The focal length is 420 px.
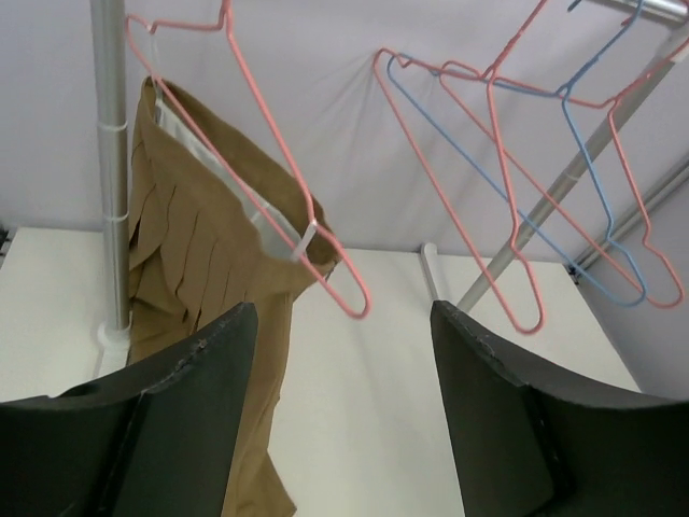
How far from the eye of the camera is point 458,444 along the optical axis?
11.5 cm

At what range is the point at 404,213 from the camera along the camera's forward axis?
30.55 inches

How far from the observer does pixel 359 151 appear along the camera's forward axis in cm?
64.6

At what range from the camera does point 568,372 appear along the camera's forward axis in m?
0.086

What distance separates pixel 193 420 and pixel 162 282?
0.489m

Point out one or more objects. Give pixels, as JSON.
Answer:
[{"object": "skirt", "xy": [194, 248]}, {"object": "hanger", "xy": [285, 183]}]

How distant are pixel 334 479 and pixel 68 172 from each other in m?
0.556

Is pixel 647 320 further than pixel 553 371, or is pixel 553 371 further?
pixel 647 320

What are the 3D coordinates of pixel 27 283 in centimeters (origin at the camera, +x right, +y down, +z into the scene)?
(-45.9, 3.2, 59.5)

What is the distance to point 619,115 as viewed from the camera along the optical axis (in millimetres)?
434

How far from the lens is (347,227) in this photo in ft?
2.550

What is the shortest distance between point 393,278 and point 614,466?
0.755 m

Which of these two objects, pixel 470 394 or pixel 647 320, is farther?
pixel 647 320

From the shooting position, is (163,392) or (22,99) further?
(22,99)

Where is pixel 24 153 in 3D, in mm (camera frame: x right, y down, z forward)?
(-426, -142, 548)

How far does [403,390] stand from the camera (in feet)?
2.156

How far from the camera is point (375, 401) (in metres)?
0.631

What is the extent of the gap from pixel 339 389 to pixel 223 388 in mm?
542
